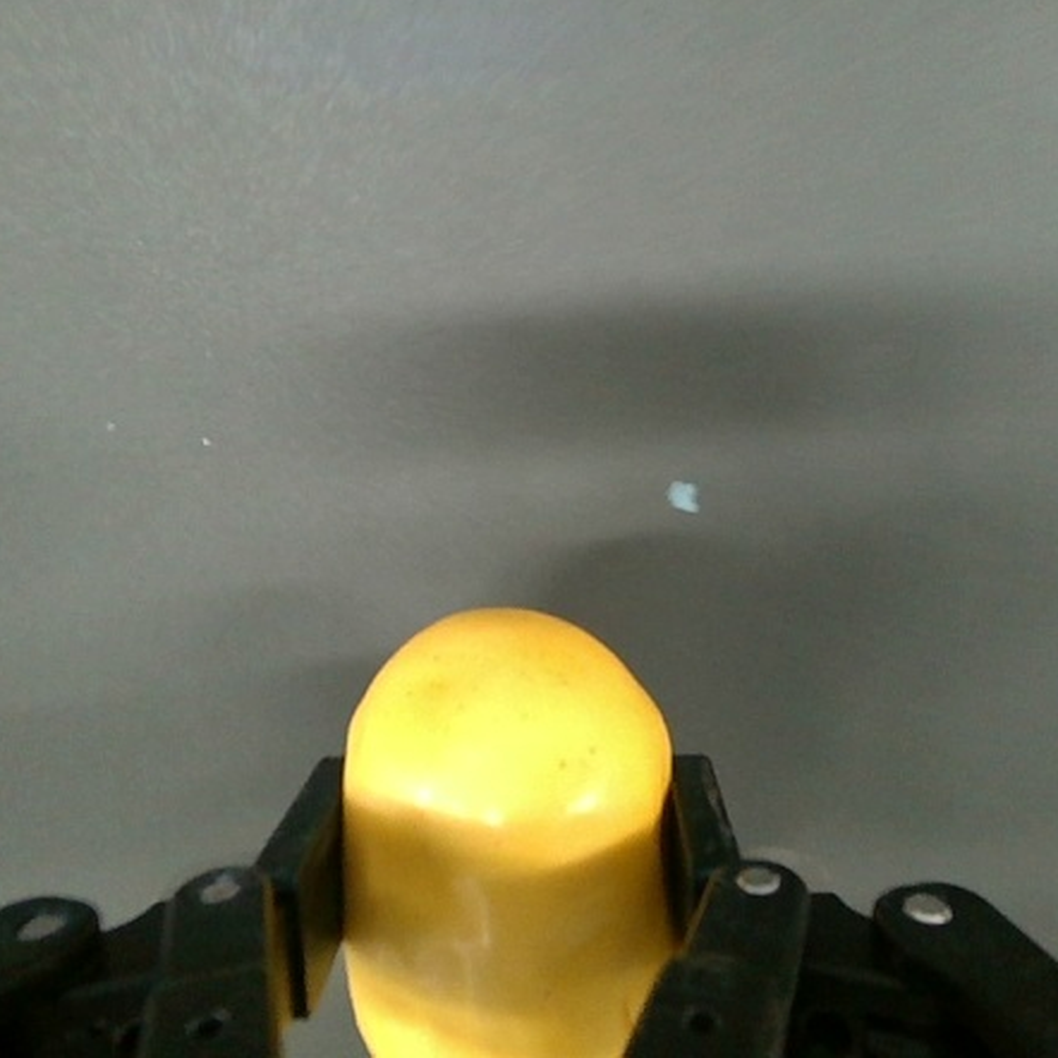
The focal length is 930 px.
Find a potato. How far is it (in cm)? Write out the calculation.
Location: (503, 771)
Opposite edges: (343, 832), (661, 832)
Apparent size = 661 − 343 = 318 px
Actual size ≈ 4.7 cm
Depth = focal length × actual size ÷ apparent size = 930 × 4.7 ÷ 318 = 13.7 cm
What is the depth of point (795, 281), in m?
0.20
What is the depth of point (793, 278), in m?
0.20
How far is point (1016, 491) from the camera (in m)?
0.21
